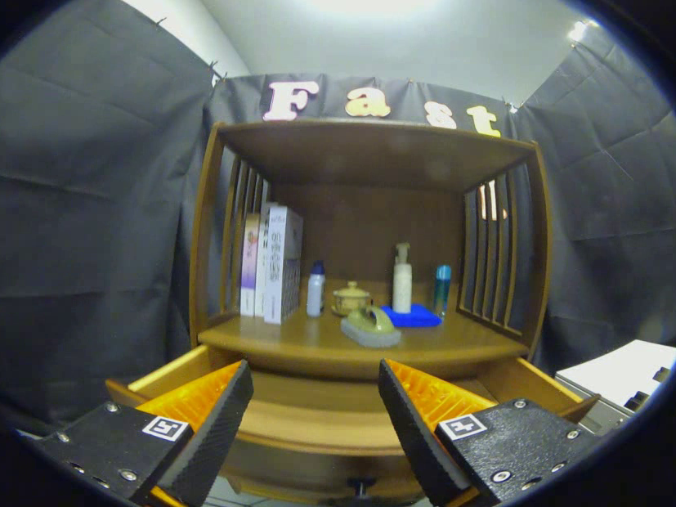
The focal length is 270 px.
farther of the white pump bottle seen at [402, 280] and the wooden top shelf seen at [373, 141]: white pump bottle
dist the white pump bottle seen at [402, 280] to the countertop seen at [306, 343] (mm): 296
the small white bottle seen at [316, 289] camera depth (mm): 557
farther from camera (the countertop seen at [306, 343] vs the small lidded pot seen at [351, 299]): small lidded pot
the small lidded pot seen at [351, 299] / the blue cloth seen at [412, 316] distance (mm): 136
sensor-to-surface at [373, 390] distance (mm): 412
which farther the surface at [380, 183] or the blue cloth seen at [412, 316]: surface at [380, 183]
